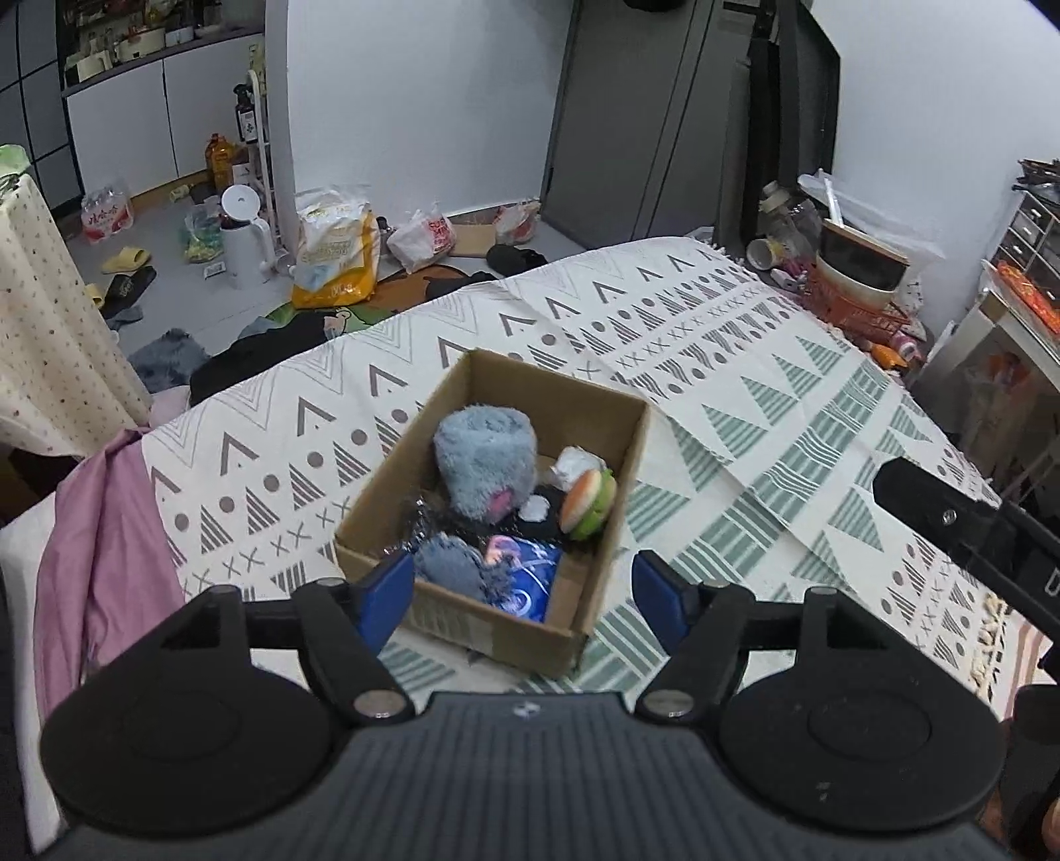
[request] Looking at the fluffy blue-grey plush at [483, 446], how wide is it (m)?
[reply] 0.068 metres
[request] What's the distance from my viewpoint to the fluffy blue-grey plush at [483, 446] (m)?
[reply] 0.333 metres
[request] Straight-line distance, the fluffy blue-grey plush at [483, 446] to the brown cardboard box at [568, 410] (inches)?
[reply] 3.4 inches
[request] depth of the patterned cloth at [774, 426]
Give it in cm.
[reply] 48.6 centimetres
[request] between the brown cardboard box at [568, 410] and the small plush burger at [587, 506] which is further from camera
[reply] The brown cardboard box
